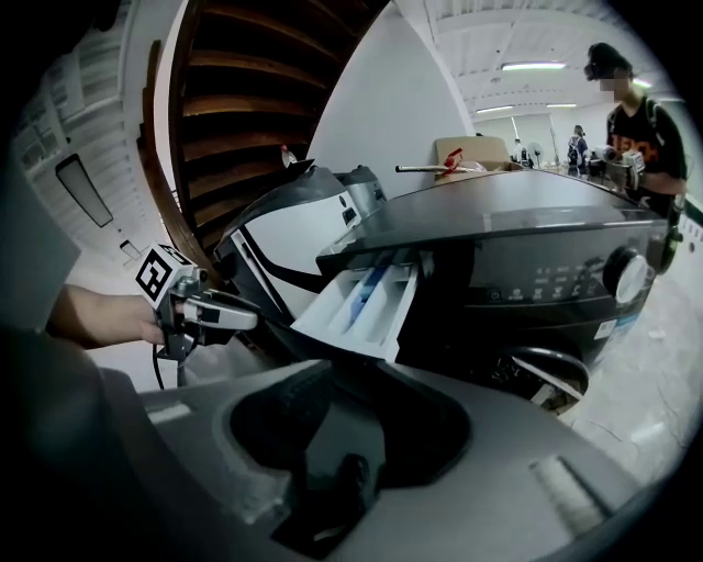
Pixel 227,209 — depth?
123.2 centimetres
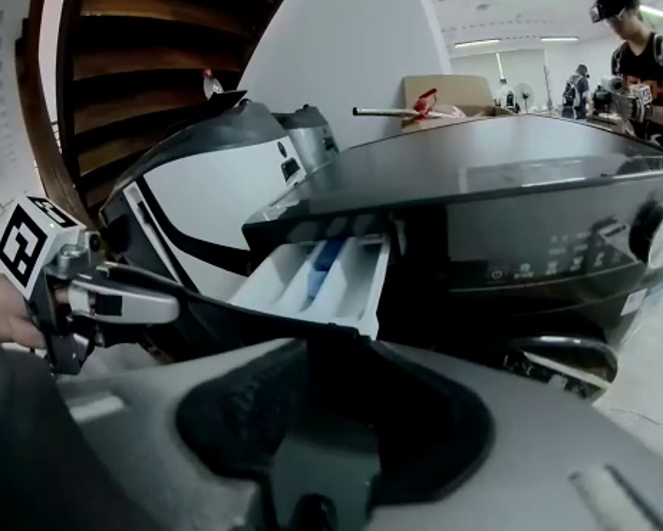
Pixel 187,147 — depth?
40.1 centimetres
